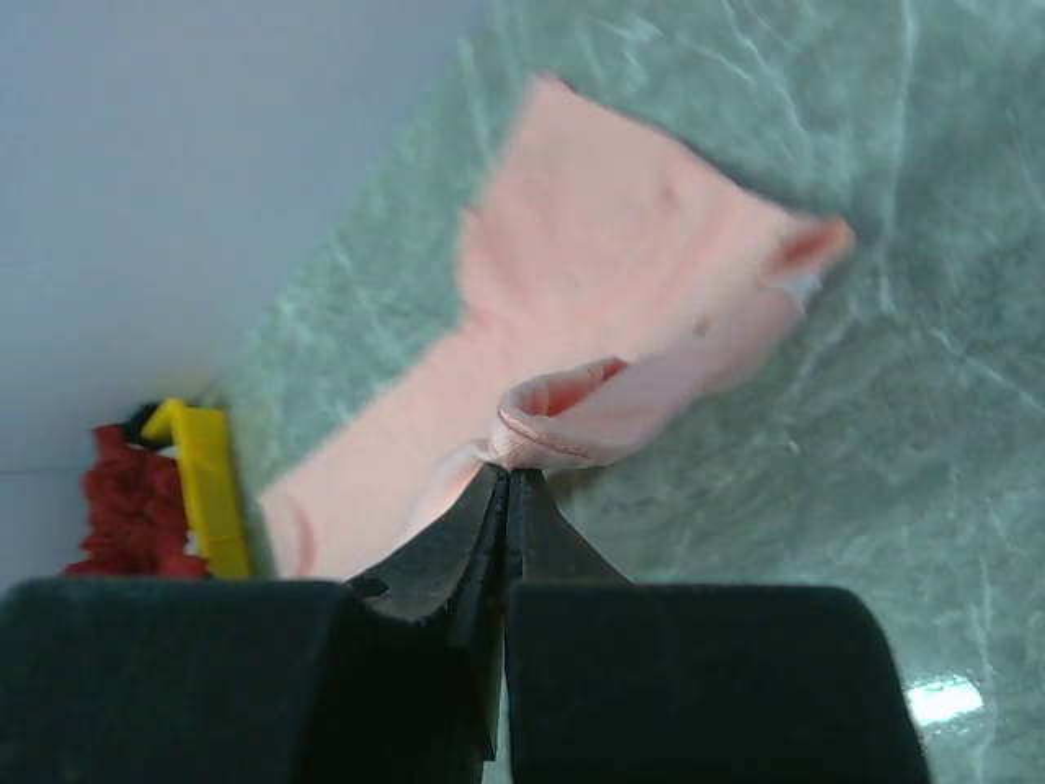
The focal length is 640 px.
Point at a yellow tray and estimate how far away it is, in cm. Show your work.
Pixel: (198, 432)
Edges: (171, 399), (247, 555)
Apparent span = √((247 − 171)² + (555 − 399)²) = 174 px
Real span ≈ 21.2 cm
Depth = focal length × real span ÷ apparent span = 640 × 21.2 ÷ 174 = 78.0 cm
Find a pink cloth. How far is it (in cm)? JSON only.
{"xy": [622, 273], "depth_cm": 41.6}
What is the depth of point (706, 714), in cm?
3.0
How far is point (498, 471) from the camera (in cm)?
13.0
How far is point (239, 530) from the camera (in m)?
0.78
